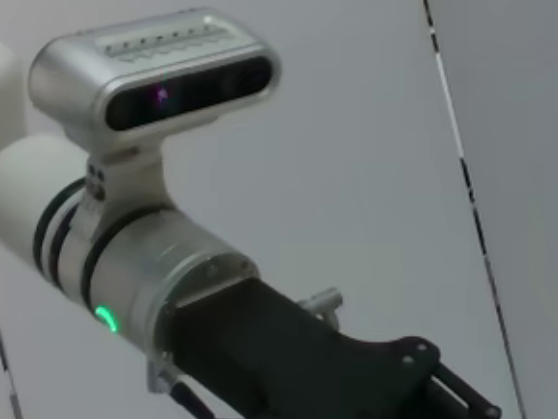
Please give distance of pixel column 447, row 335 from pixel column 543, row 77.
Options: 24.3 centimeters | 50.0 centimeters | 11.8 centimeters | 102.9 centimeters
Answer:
24.3 centimeters
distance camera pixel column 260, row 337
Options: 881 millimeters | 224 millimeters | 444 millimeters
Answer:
444 millimeters
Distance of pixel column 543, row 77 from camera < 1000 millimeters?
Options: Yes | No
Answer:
Yes
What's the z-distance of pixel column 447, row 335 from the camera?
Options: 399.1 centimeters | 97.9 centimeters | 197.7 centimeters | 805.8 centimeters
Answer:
97.9 centimeters
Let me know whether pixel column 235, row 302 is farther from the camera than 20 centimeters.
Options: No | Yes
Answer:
Yes
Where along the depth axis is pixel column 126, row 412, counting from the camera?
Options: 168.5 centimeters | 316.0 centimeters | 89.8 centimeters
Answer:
89.8 centimeters
